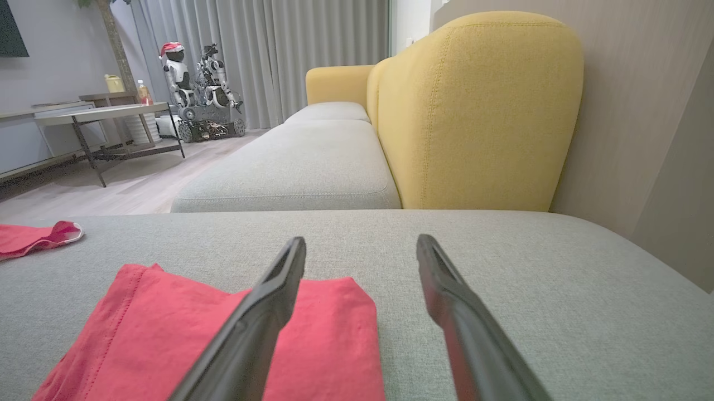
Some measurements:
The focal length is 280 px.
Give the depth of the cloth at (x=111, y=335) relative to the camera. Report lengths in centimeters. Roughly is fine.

18

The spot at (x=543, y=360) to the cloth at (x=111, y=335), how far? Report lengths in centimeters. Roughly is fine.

31

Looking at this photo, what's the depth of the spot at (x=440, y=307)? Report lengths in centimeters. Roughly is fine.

8

